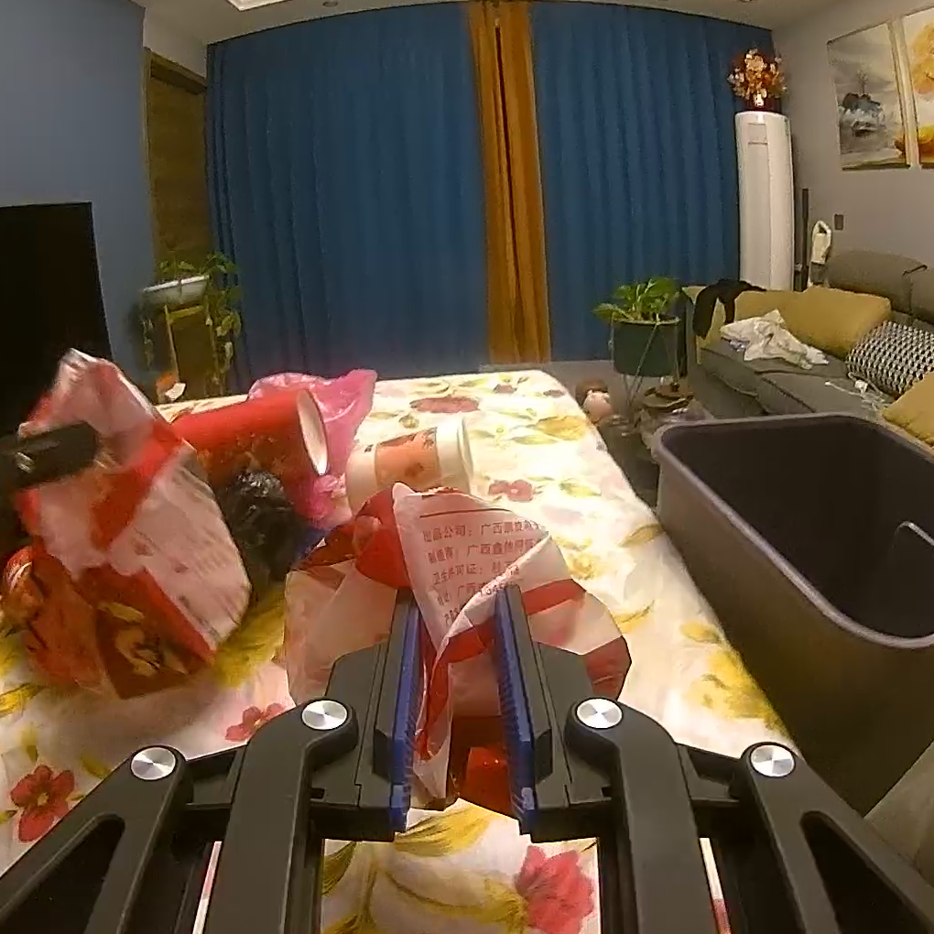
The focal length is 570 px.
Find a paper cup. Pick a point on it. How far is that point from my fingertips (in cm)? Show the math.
Where the fingertips would meet: pixel (459, 627), depth: about 12.9 cm
Paper cup: pixel (432, 456), depth: about 35.2 cm
Forward = object depth - fingertip depth = 35.2 - 12.9 = 22.3 cm
Right of the fingertips: about -1.5 cm
Down from the fingertips: about -4.6 cm
Total distance = sqrt(forward^2 + right^2 + down^2) = sqrt(22.3^2 + (-1.5)^2 + (-4.6)^2) = 22.8 cm
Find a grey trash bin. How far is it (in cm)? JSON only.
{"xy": [864, 576], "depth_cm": 32.9}
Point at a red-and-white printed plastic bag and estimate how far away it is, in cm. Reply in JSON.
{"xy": [452, 548], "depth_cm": 11.9}
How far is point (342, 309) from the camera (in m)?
3.18
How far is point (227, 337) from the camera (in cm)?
232.8
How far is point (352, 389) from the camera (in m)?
0.37
